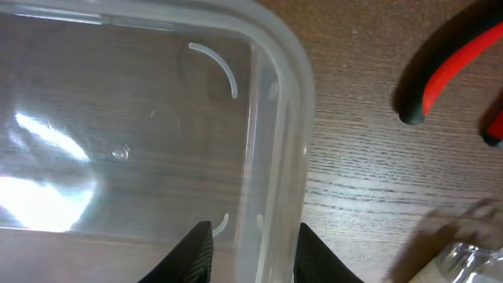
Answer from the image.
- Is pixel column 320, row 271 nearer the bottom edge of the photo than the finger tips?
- Yep
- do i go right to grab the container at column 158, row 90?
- Nope
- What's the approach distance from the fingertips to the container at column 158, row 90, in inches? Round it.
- Roughly 3 in
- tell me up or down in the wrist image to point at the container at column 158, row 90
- Up
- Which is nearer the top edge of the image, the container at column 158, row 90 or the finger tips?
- The container at column 158, row 90
